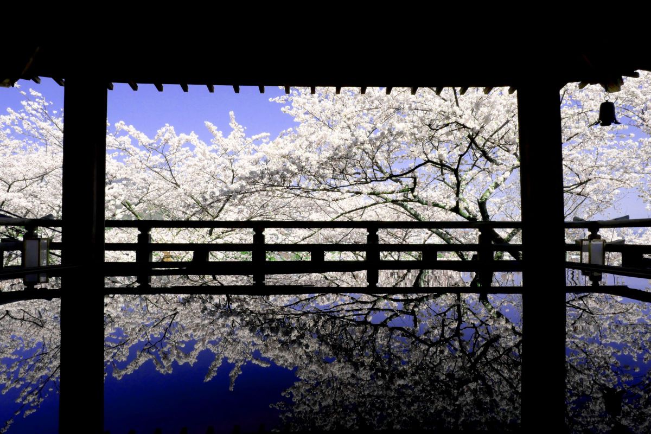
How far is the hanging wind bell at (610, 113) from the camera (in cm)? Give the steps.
Edges: (608, 101), (608, 126)
Real size ≈ 20.2 cm
Size in pixels = 126 - 101 = 25 px
Focal length ≈ 370 px
Distance from the camera = focal length * real size / size in pixels = 370 * 20.2 / 25 = 299.0 cm
